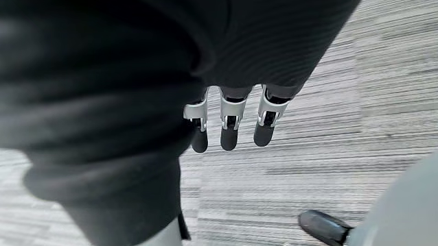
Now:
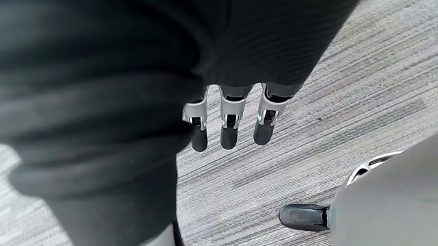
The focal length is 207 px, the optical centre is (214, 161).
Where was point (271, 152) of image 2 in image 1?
[318, 152]
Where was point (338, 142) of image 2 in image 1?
[398, 167]
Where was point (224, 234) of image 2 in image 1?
[240, 211]
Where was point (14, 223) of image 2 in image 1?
hidden
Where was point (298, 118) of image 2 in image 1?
[365, 126]
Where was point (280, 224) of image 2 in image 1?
[297, 224]
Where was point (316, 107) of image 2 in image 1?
[391, 121]
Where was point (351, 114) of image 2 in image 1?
[427, 142]
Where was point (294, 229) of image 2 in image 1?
[308, 234]
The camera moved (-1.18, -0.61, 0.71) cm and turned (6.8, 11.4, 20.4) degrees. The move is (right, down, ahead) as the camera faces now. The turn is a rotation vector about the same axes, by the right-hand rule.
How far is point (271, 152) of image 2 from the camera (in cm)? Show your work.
Same point in image 1: (318, 152)
Lens distortion: small
With the camera's turn undone = (318, 152) rotated by (-6.8, -11.4, -20.4) degrees = (266, 150)
Shift in x = 266 - 271 = -5 px, too small to triangulate
Estimated depth ≈ 60.3 cm
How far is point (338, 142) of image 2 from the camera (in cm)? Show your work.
Same point in image 1: (398, 167)
Lens distortion: small
With the camera's turn undone = (398, 167) rotated by (-6.8, -11.4, -20.4) degrees = (331, 140)
Shift in x = 331 - 338 = -7 px, too small to triangulate
Estimated depth ≈ 55.0 cm
